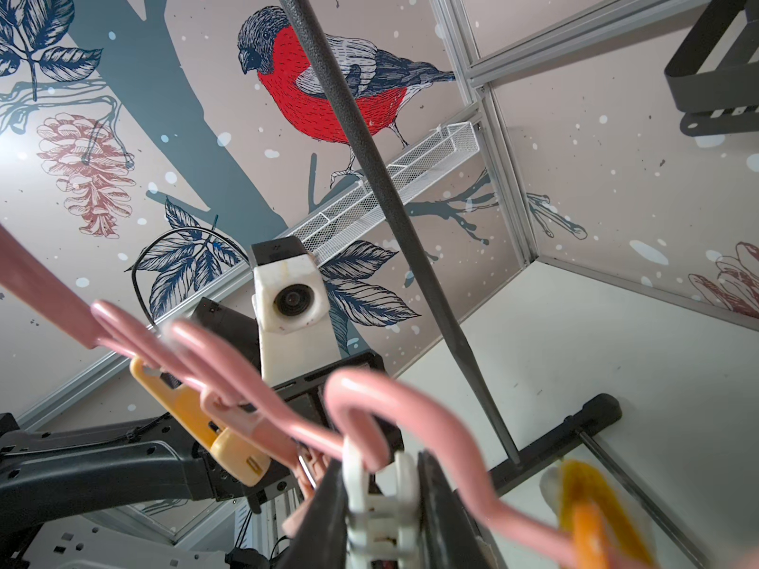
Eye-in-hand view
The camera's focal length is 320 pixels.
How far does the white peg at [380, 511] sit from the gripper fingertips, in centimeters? about 1.7cm
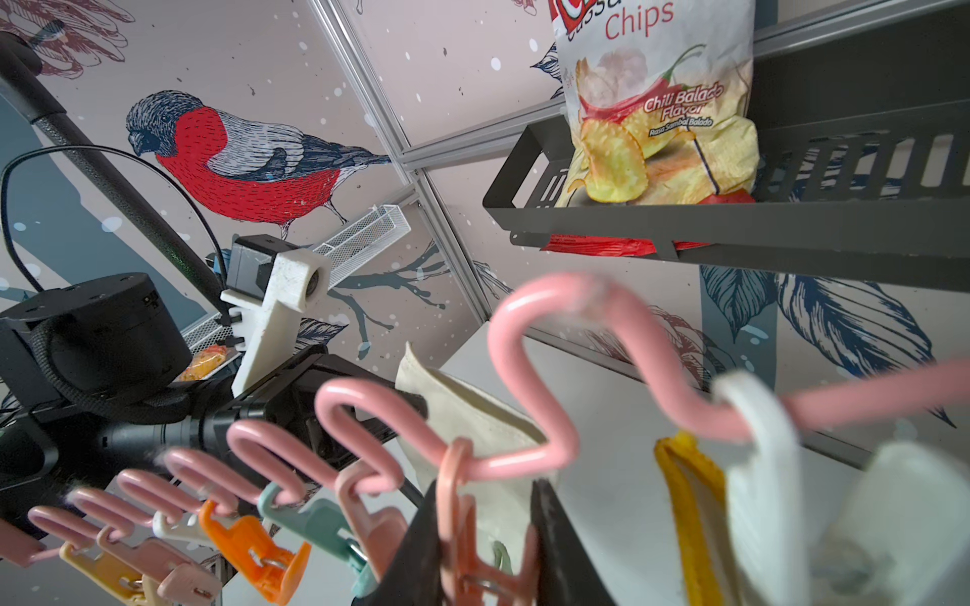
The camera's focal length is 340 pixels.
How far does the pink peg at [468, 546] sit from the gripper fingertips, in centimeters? about 1.7cm
